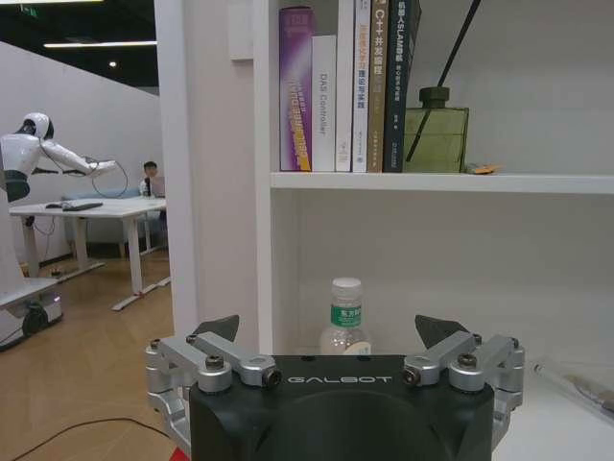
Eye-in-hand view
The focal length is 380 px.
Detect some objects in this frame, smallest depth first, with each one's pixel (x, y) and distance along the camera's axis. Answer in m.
- black book: [405, 15], 0.450 m
- small orange object: [485, 170], 0.453 m
- white book: [363, 17], 0.454 m
- white book: [345, 20], 0.454 m
- brown book: [379, 30], 0.454 m
- purple book: [296, 24], 0.471 m
- white book: [324, 57], 0.473 m
- clear plastic bottle: [345, 334], 0.496 m
- green glass bottle: [441, 146], 0.528 m
- white table: [548, 425], 0.528 m
- white humanoid robot: [27, 305], 2.361 m
- white table: [128, 210], 3.046 m

